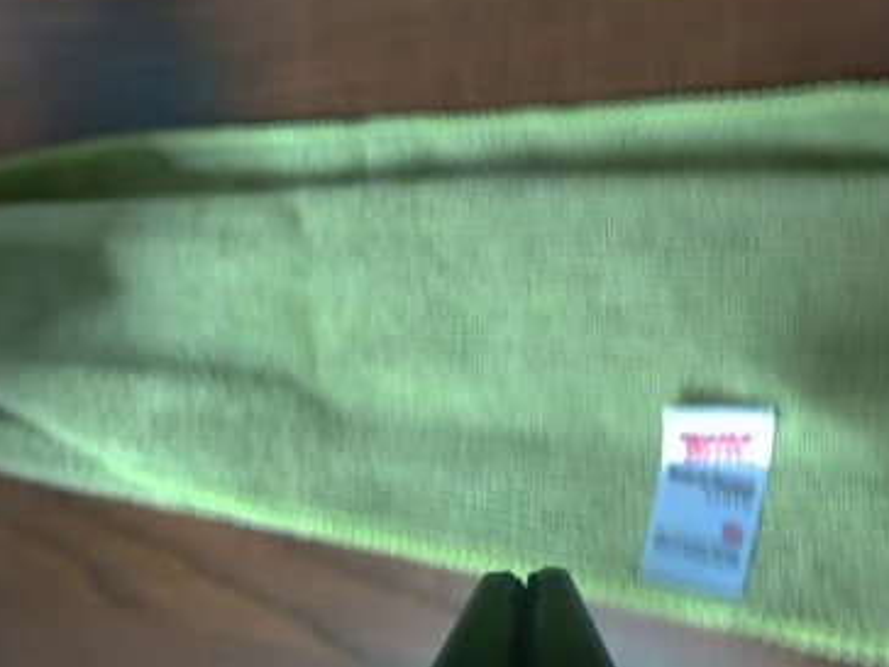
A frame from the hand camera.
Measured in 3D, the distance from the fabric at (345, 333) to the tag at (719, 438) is 3.7 inches.
